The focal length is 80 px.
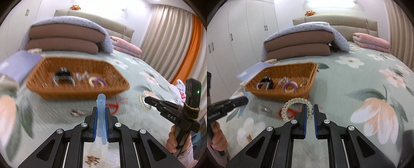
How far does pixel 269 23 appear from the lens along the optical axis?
123.1 cm

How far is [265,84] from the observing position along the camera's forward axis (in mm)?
287

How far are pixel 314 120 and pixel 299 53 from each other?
56.3 cm

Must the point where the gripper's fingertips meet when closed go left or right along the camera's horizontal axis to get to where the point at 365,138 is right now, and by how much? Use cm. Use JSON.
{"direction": "right", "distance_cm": 4.9}

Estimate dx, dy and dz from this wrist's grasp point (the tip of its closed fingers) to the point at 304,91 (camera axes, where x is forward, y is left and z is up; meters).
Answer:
(0.051, 0.013, 0.025)

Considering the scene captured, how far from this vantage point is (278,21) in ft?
4.733

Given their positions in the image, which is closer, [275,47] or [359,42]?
[275,47]

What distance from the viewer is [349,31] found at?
1.144 metres

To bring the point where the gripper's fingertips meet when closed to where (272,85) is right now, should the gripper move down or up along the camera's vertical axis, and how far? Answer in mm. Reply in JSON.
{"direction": "up", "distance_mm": 39}

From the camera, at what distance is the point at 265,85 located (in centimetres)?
28.4

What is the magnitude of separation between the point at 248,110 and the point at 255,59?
4.309ft

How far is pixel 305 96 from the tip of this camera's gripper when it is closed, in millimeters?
88

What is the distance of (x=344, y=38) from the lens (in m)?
0.531

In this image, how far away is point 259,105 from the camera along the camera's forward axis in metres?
0.248

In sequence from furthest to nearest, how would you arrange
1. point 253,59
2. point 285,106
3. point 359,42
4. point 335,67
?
point 253,59 → point 359,42 → point 335,67 → point 285,106

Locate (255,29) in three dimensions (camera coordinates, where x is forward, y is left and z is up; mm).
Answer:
(929, 1032, 1053)

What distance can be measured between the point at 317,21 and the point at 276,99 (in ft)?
5.472

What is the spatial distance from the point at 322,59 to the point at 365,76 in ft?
1.022

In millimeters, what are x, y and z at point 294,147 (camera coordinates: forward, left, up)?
(132, 35, -135)

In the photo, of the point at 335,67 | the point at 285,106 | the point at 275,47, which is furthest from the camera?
the point at 275,47

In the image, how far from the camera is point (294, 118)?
0.289ft

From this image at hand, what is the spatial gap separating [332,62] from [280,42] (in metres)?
0.470

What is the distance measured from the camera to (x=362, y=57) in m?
0.512

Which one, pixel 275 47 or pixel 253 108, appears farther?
pixel 275 47

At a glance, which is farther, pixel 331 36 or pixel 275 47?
pixel 275 47

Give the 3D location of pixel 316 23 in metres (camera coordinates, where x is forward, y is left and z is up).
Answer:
(0.877, -0.089, 0.893)

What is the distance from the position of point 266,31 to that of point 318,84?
5.889ft
